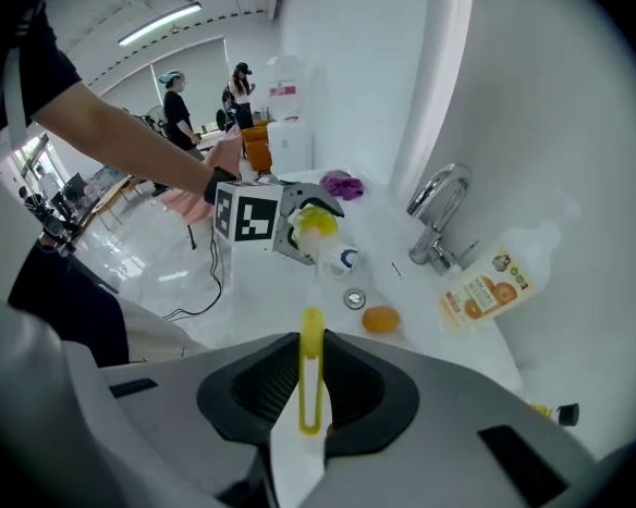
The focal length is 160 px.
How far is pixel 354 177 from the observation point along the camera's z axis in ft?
1.921

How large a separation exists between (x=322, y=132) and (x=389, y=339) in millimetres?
1192

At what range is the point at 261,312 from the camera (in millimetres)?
438

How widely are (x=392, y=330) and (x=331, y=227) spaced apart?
0.307 metres

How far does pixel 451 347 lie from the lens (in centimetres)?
26.1

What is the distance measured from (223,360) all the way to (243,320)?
422 mm

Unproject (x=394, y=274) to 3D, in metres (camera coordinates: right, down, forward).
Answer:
(0.194, 0.053, 0.393)

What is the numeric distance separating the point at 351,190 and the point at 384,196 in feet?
0.381

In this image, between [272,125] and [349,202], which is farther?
[272,125]

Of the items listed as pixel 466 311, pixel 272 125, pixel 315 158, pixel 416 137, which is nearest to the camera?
pixel 466 311

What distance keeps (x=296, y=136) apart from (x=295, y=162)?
8.29 inches

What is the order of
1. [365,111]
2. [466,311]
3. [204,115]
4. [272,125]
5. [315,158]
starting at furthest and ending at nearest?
[204,115], [315,158], [272,125], [365,111], [466,311]

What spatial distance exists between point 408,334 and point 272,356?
0.404 m

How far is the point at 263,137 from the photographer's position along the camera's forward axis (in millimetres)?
1644

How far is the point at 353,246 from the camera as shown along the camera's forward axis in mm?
492

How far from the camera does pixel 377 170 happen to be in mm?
526

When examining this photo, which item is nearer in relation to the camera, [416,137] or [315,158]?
[416,137]

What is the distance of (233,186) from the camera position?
160mm

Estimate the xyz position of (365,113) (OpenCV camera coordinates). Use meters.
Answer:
(0.177, -0.521, 0.486)

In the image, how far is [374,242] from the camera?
0.454 m

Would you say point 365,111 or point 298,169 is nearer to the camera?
point 365,111

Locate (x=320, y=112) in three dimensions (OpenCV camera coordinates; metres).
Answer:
(0.019, -0.943, 0.891)

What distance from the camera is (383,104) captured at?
1.258 feet
